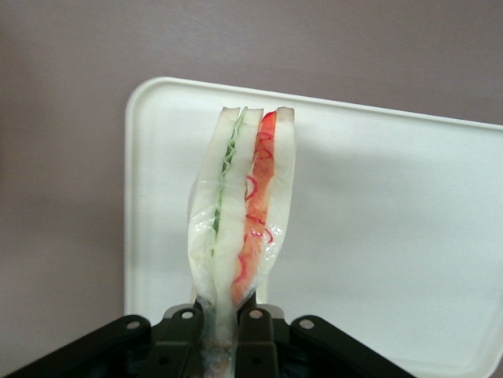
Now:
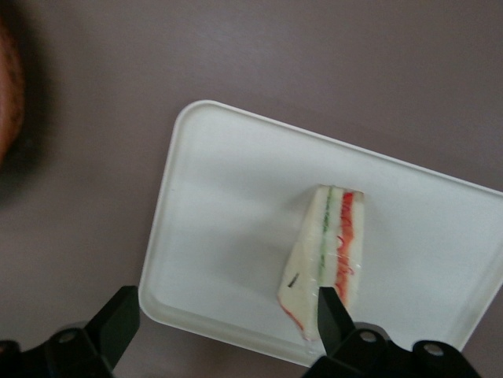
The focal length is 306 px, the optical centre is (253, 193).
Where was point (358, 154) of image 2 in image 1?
[358, 115]
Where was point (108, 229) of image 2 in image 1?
[75, 252]
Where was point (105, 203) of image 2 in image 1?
[66, 222]
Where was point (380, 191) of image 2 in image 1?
[392, 157]
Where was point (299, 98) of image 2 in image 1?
[274, 56]
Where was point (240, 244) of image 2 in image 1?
hidden
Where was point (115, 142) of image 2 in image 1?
[62, 147]
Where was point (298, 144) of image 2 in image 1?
hidden
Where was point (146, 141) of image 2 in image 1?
[98, 141]
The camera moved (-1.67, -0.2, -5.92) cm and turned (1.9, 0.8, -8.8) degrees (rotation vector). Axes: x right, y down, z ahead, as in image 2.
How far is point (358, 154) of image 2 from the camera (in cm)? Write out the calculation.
In image 1: (358, 115)
Lens distortion: small
Corrected for the turn = (358, 115) rotated by (-1.9, -0.8, 8.8) degrees = (362, 142)
Parallax in y = 142 - 154 = -12 px
Pixels from centre = 142 - 193 = -51 px
Depth = (focal length × move down - pixels from centre × move ahead) / parallax = (306 × (-0.2) - (-51) × (-5.92)) / (-12) = (-61.2 - 301.92) / (-12) = -363.12 / (-12) = 30.3 cm
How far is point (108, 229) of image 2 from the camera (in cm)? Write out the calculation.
In image 1: (75, 252)
Lens distortion: small
Corrected for the turn = (75, 252) rotated by (-1.9, -0.8, 8.8) degrees = (60, 234)
Parallax in x = 60 - 108 = -48 px
Pixels from centre = 60 - 253 = -193 px
Depth = (focal length × move right - pixels from centre × move ahead) / parallax = (306 × (-1.67) - (-193) × (-5.92)) / (-48) = (-511.02 - 1142.56) / (-48) = -1653.58 / (-48) = 34.4 cm
